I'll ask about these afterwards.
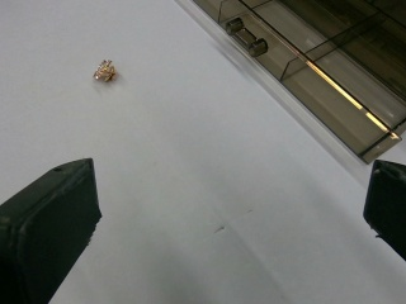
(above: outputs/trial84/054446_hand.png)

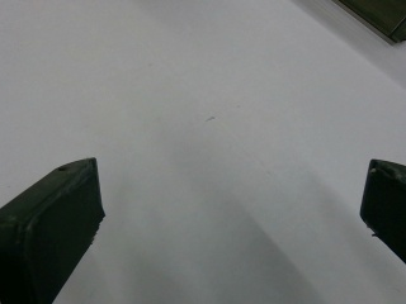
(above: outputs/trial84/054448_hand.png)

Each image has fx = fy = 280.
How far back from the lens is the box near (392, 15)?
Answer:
204 millimeters.
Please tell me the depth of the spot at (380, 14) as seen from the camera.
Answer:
210 millimeters.
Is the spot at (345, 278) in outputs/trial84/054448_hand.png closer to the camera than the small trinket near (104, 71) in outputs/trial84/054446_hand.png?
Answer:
Yes.
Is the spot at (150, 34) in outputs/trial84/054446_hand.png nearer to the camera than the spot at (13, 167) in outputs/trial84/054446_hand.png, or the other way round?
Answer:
The spot at (13, 167) in outputs/trial84/054446_hand.png.
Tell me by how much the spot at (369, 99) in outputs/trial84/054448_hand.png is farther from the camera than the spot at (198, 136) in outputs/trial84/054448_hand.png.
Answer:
30 millimeters.
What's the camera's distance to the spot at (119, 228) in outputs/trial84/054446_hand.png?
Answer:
134 millimeters.
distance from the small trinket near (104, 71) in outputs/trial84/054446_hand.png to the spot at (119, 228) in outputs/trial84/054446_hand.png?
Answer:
99 millimeters.
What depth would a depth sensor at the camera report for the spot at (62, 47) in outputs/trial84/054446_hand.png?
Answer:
190 millimeters.
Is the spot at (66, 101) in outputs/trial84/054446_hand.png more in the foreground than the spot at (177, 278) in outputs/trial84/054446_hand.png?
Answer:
No.
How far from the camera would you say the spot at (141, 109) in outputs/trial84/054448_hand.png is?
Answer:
148 millimeters.
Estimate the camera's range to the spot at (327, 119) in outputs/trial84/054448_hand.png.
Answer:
162 millimeters.
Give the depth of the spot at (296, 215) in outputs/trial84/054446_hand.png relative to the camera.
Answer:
146 millimeters.
